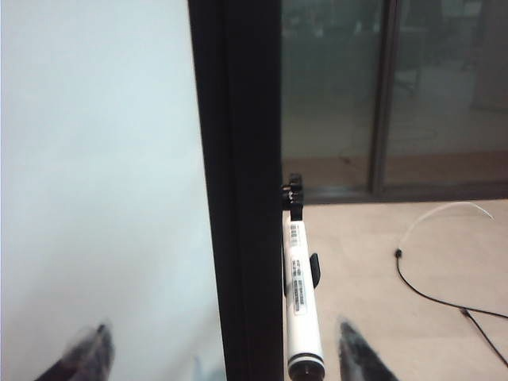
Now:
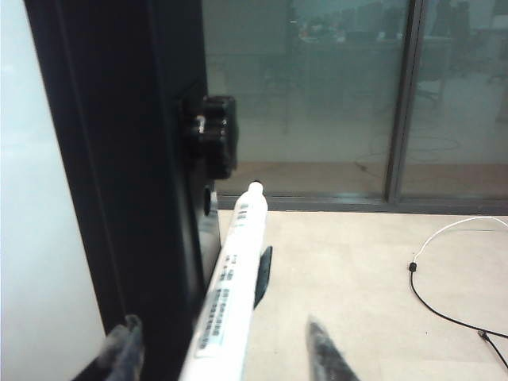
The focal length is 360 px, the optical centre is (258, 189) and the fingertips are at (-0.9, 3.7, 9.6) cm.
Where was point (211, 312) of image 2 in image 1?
[295, 293]
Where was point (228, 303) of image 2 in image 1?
[303, 288]
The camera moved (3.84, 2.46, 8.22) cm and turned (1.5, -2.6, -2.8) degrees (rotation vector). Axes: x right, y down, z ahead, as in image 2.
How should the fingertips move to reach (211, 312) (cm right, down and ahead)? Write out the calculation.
In image 1: (295, 293)
Lens distortion: small
Corrected for the turn = (295, 293) rotated by (-1.5, 2.6, 2.8) degrees = (307, 306)
Shift in x = 307 - 211 = 96 px
Pixels from centre = 307 - 258 = 49 px
Depth = (focal length × move right - pixels from centre × move ahead) / shift = (360 × 3.84 - 49 × 8.22) / 96 = (1382.4 - 402.78) / 96 = 979.62 / 96 = 10.2 cm
Right of the camera = (x - centre x) × depth / focal length = (211 - 258) × 10.2 / 360 = -1.3 cm
Down from the camera = (y - centre y) × depth / focal length = (312 - 189) × 10.2 / 360 = 3.5 cm
Offset = (right, down, depth) - fingertips = (-1.3, 3.5, 10.2) - (-0.9, 3.7, 9.6) = (-0.4, -0.2, 0.6) cm
Would the fingertips close on that exact spot? maybe
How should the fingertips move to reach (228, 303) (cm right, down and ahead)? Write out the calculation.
In image 1: (303, 288)
Lens distortion: small
Corrected for the turn = (303, 288) rotated by (-1.5, 2.6, 2.8) degrees = (315, 301)
Shift in x = 315 - 228 = 87 px
Pixels from centre = 315 - 258 = 57 px
Depth = (focal length × move right - pixels from centre × move ahead) / shift = (360 × 3.84 - 57 × 8.22) / 87 = (1382.4 - 468.54) / 87 = 913.86 / 87 = 10.5 cm
Right of the camera = (x - centre x) × depth / focal length = (228 - 258) × 10.5 / 360 = -0.9 cm
Down from the camera = (y - centre y) × depth / focal length = (303 - 189) × 10.5 / 360 = 3.3 cm
Offset = (right, down, depth) - fingertips = (-0.9, 3.3, 10.5) - (-0.9, 3.7, 9.6) = (0.0, -0.4, 0.9) cm
Would the fingertips close on that exact spot? maybe
